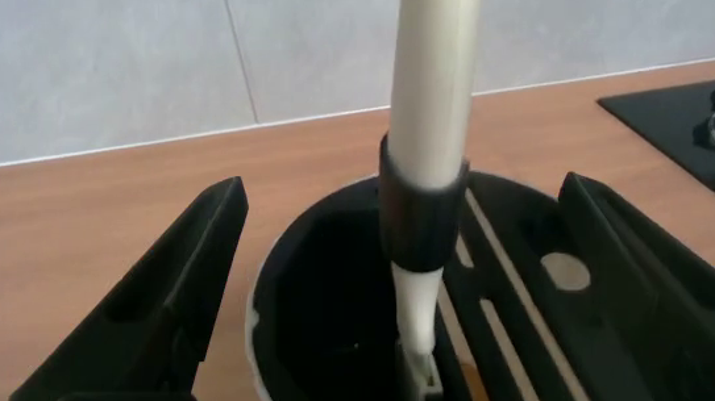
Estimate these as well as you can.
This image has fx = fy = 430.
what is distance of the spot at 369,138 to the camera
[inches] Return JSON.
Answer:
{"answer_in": 23.8}
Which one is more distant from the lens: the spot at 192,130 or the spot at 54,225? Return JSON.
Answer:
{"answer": "spot at 192,130"}
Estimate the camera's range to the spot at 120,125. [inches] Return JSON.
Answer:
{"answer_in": 24.8}
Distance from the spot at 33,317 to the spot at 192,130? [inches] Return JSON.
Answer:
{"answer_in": 13.7}
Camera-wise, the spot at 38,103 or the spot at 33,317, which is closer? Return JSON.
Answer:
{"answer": "spot at 33,317"}
